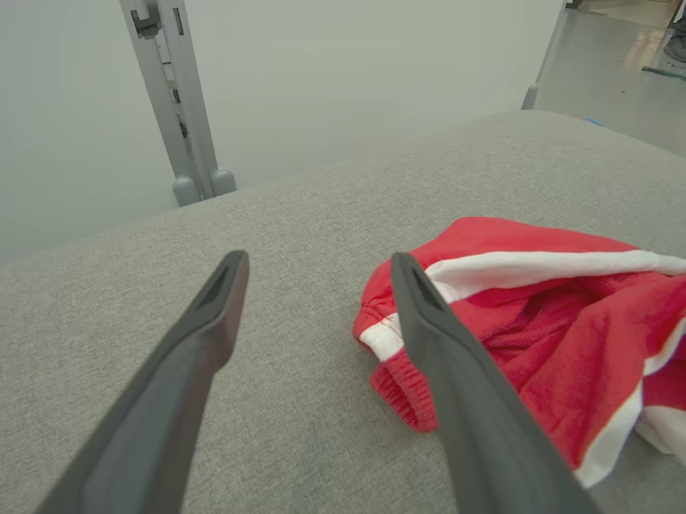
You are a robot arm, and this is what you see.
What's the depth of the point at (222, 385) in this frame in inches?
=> 7.9
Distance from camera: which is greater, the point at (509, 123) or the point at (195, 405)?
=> point at (509, 123)
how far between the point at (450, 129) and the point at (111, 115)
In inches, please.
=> 19.6
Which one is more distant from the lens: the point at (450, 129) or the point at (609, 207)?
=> point at (450, 129)
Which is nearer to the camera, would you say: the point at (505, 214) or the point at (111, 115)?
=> point at (505, 214)
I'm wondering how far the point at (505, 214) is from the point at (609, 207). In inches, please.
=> 4.1
